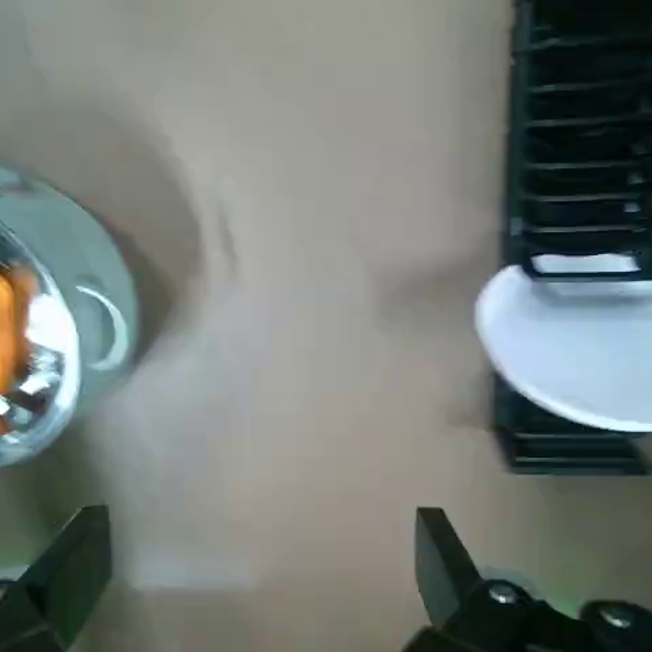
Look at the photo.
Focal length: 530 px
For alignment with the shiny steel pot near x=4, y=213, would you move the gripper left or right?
Confirmed: left.
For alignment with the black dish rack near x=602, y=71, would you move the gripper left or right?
Confirmed: right.
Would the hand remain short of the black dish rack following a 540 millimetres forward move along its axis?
no
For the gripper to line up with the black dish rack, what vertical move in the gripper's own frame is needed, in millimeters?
Around 222 millimetres up, I think.
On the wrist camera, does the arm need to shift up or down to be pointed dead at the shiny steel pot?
Up, toward the shiny steel pot.
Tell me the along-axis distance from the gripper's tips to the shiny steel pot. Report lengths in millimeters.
I'd say 270 millimetres.
